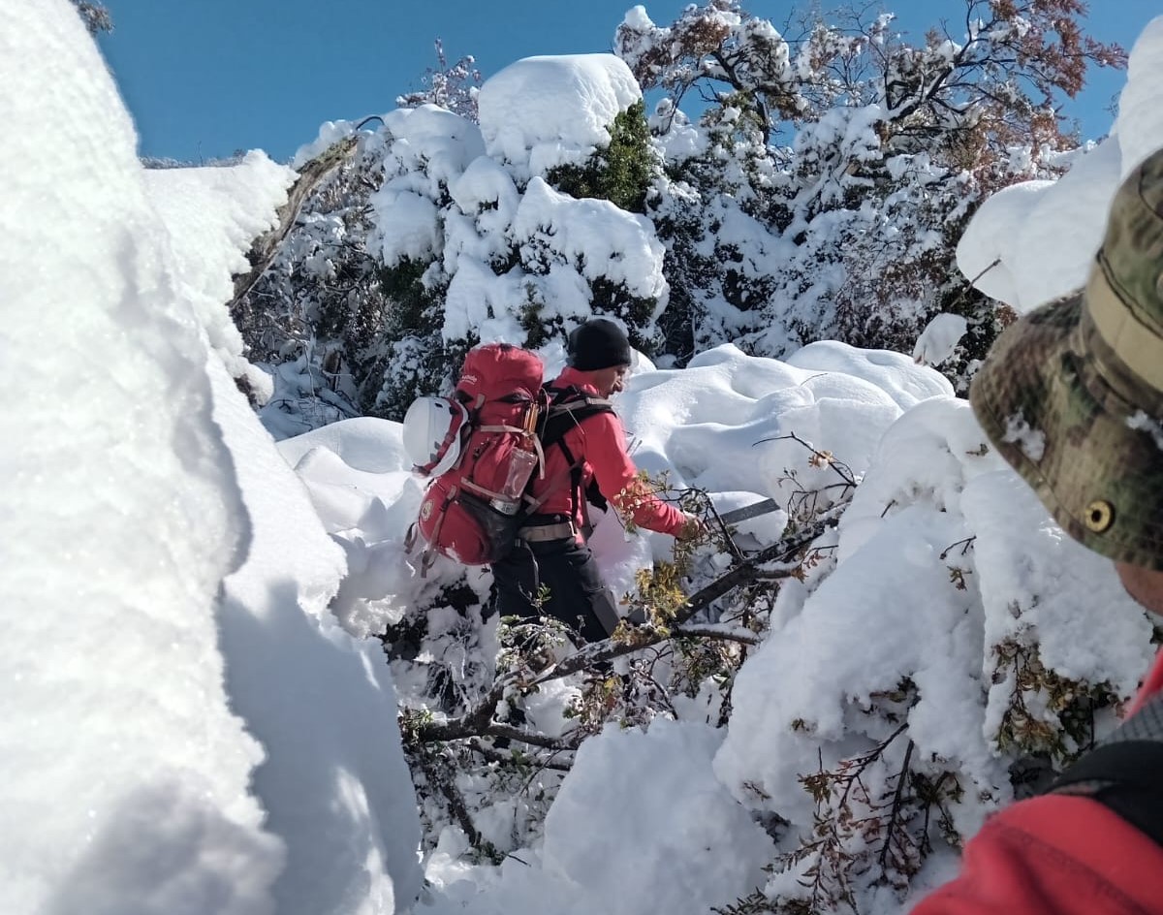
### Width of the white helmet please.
Approximately 0.24 metres.

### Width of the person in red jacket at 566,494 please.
Approximately 0.56 metres.

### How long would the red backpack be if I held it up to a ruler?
Somewhere around 0.76 metres.

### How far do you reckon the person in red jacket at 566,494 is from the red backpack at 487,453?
Best guess: 0.33 metres.

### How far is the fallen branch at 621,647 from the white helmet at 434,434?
Looks like 0.90 metres.

